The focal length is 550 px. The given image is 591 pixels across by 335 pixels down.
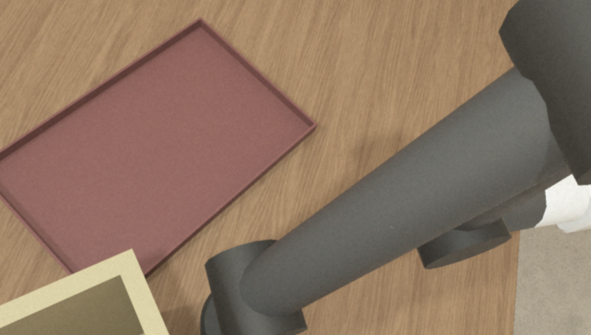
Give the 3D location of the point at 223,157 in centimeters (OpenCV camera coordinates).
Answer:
(-7.9, -1.1, 60.1)

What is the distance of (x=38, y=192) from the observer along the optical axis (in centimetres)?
55.2

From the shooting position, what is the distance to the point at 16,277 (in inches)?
20.41

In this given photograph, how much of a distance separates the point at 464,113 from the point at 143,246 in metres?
0.396

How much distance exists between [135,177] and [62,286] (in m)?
0.271

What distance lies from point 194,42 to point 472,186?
49.2 centimetres

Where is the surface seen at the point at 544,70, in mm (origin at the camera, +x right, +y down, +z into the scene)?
(89, -35, 197)

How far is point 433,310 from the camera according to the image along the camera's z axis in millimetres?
570

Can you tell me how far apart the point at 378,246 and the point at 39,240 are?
14.59 inches

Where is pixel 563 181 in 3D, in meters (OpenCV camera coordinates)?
(0.198, 0.010, 0.405)

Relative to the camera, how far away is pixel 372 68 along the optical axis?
68.8 cm

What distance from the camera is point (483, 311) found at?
1.898 feet

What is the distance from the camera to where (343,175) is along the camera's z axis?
0.619 m

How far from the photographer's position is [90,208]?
1.816ft

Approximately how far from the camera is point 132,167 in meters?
0.579

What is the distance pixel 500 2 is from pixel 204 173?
0.490 m

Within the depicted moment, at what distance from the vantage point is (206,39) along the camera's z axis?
2.170ft

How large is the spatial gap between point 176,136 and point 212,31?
5.58 inches
